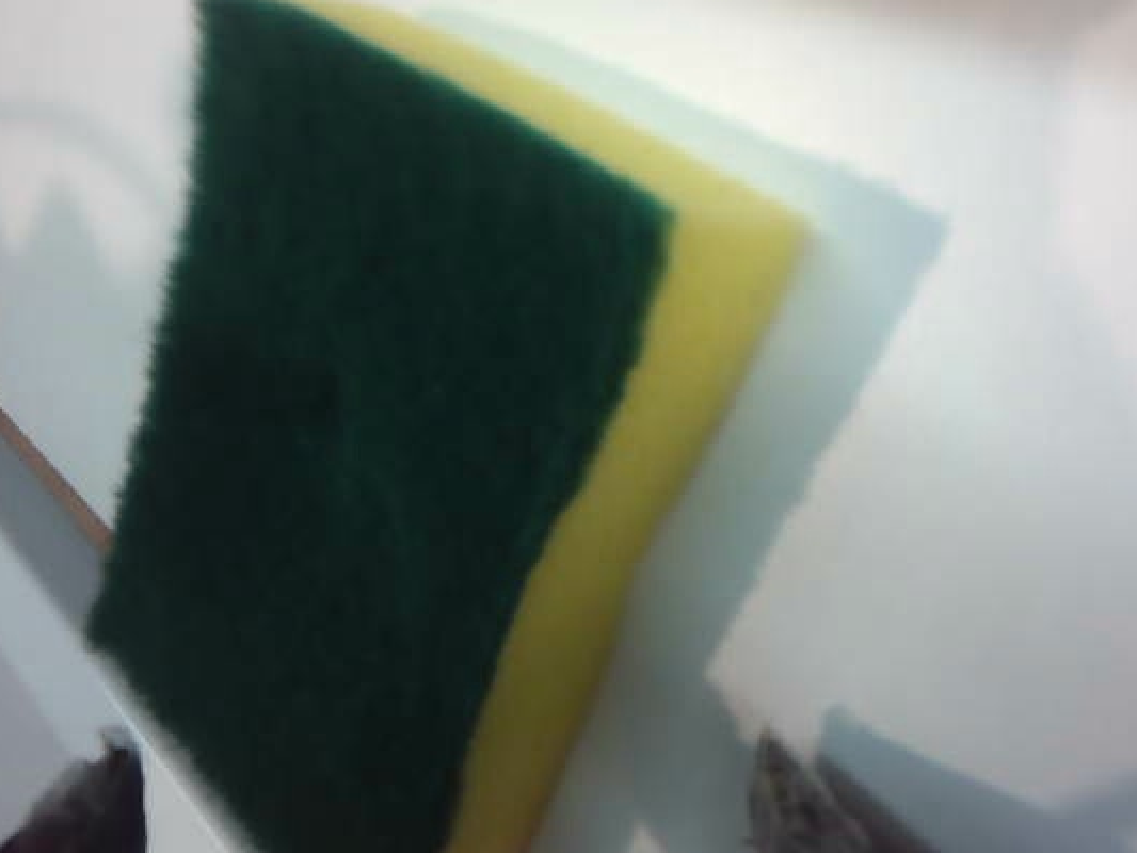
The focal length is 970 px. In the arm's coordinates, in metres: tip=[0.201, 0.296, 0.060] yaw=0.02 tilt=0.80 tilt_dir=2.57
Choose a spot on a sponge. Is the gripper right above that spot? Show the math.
Sponge: pixel (468, 312)
Going straight down, the gripper lands at: (512, 718)
Offset right in the image: about -0.001 m
Offset up in the image: about 0.043 m
Image right, in the arm's axes = (cos(yaw), sin(yaw)) = (cos(0.02), sin(0.02)) = (1.000, 0.020)
Image up, in the arm's axes = (-sin(yaw), cos(yaw)) = (-0.020, 1.000)
Move = offset right * image right + offset up * image up = -0.001 * (1.000, 0.020) + 0.043 * (-0.020, 1.000) = (-0.002, 0.043) m
New position = tip + move = (0.201, 0.296) + (-0.002, 0.043) = (0.199, 0.339) m
Distance to move = sqrt((-0.002)^2 + 0.043^2) = 0.043 m
Lined up (within 0.02 m)? 0.043 >= 0.02, so no
